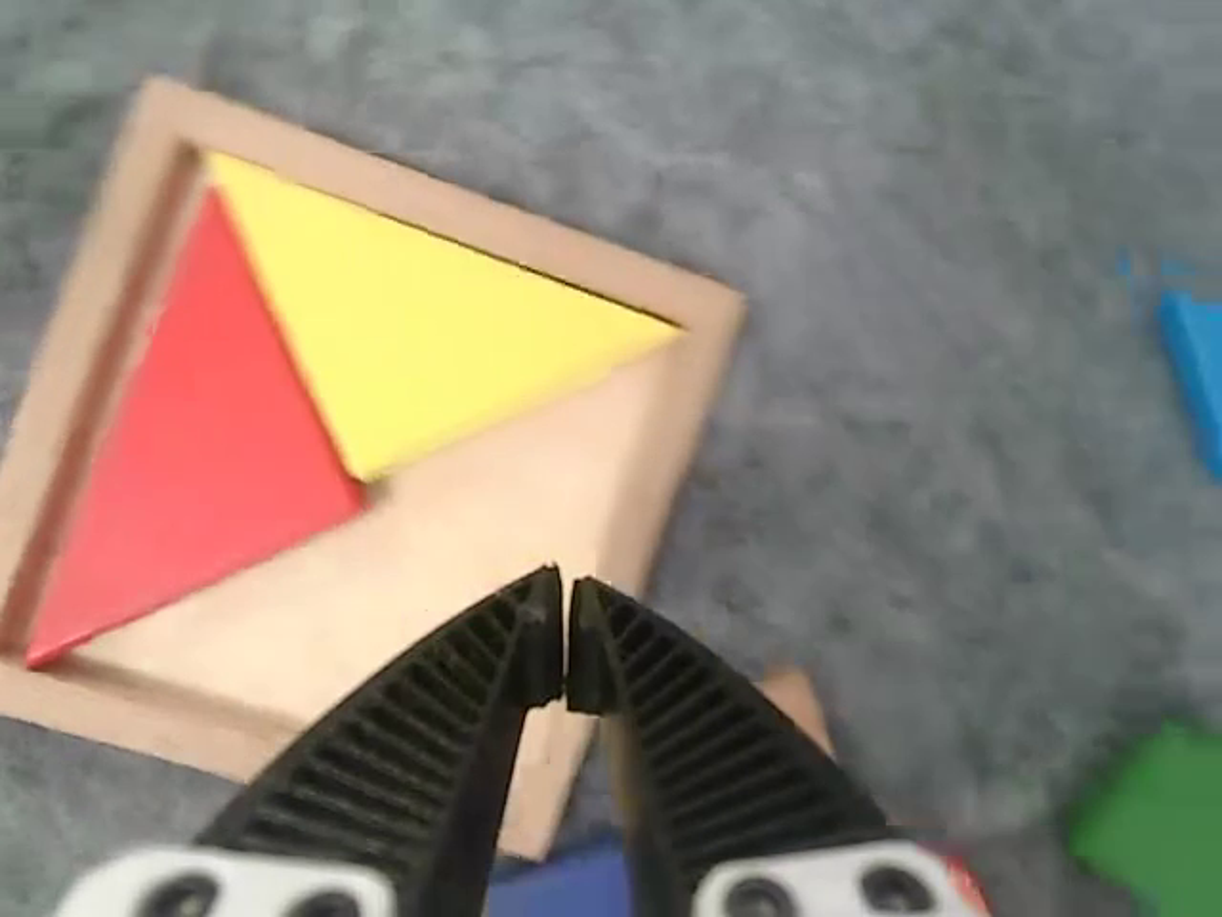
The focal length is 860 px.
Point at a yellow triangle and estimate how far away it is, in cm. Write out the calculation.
Location: (421, 314)
Opposite edges: (357, 474), (445, 240)
Size in the image = √((445 − 357)² + (474 − 240)²) = 250 px
True size ≈ 4.8 cm
Depth = focal length × true size ÷ size in the image = 860 × 4.8 ÷ 250 = 16.5 cm
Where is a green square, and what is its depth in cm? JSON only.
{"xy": [1154, 822], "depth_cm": 18.0}
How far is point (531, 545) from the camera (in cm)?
17.5
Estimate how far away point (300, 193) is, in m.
0.164
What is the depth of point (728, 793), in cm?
8.5
